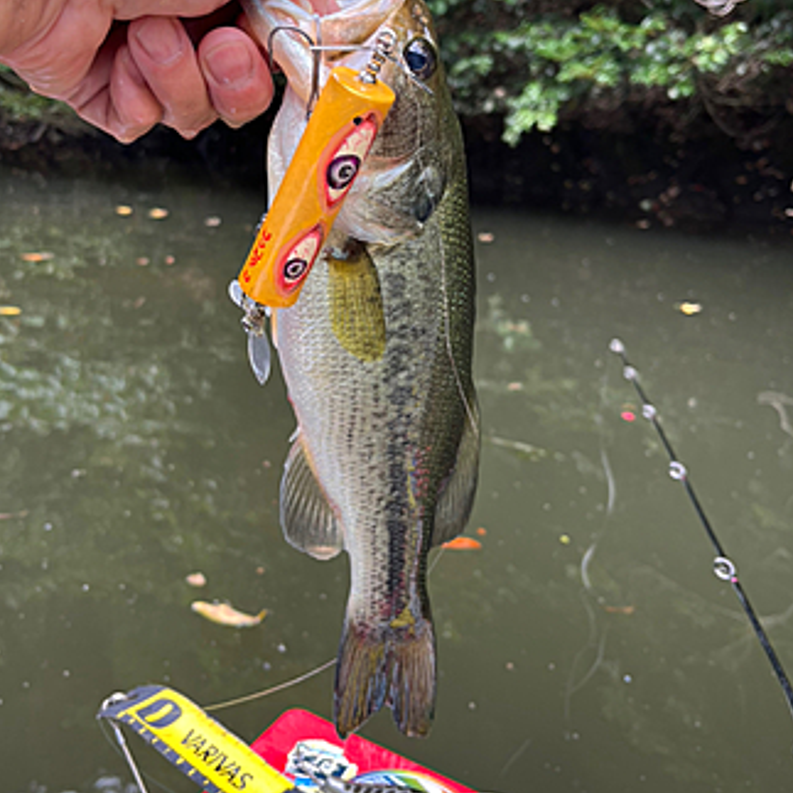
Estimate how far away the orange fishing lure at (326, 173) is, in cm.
28.9
